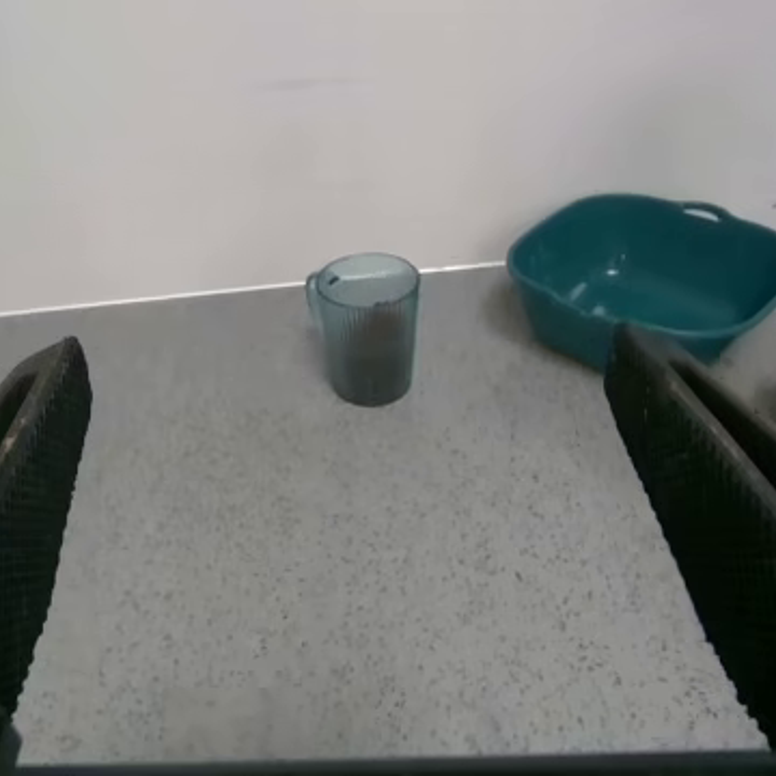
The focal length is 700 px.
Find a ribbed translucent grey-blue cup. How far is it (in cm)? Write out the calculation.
Location: (365, 341)
Opposite edges: (363, 255), (363, 404)
Span in pixels = 404 - 255 = 149 px
True span ≈ 12.9 cm
Distance = focal length × true span / span in pixels = 700 × 12.9 / 149 = 60.6 cm
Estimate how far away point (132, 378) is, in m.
0.682
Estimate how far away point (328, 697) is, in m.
0.411
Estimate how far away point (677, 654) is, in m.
0.406
